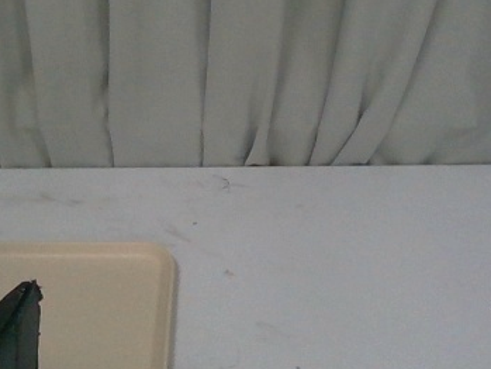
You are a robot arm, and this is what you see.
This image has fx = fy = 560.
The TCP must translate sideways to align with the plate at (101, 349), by 8.1 centimeters to the left.
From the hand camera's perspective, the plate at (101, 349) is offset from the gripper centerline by 26.0 centimeters down.
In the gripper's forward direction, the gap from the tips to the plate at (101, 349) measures 21.1 centimeters.
